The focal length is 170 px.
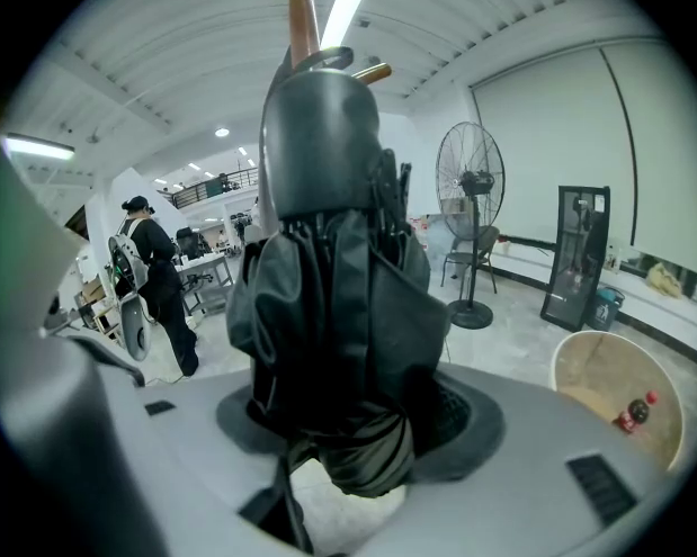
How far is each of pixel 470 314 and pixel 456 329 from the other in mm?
195

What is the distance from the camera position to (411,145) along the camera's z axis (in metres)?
2.487

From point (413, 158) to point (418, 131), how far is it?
1.611ft

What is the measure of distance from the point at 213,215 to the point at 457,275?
921.8 centimetres

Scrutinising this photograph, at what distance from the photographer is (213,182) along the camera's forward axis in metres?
5.635

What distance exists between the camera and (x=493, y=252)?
1.748m

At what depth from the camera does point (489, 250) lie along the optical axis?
1.282m

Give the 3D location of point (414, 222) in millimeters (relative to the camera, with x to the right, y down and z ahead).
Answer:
(1063, -907, 2529)

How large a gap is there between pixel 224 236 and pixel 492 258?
29.608 ft

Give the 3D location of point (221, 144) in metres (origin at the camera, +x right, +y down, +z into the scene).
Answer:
(-4.835, -4.954, 4.510)

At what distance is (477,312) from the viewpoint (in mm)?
1190

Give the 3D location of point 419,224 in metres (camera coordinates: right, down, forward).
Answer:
(1.090, -0.835, 2.418)

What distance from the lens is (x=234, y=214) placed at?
6.912 meters

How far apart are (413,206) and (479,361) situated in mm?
2962

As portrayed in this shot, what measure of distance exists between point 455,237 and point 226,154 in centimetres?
831.9

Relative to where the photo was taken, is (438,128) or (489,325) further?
(438,128)

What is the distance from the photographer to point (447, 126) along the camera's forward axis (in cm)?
168.6

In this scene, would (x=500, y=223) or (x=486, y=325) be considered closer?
(x=486, y=325)

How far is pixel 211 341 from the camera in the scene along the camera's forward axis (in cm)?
152.6

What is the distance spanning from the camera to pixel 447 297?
1574 millimetres
